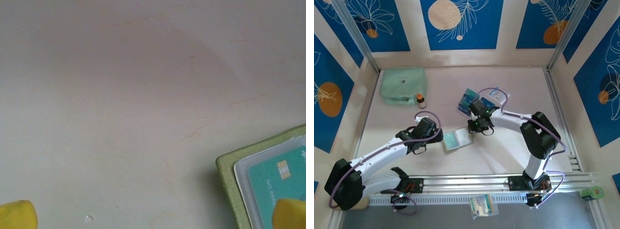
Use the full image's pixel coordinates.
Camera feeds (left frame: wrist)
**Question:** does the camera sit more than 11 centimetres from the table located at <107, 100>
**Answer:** yep

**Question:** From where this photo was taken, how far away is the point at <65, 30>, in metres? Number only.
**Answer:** 0.162

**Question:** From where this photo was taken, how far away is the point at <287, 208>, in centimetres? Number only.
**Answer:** 8.3

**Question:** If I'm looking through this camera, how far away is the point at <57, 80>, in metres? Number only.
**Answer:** 0.156

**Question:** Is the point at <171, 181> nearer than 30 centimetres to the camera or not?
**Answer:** yep

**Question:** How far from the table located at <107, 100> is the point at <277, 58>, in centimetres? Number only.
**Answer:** 13.3

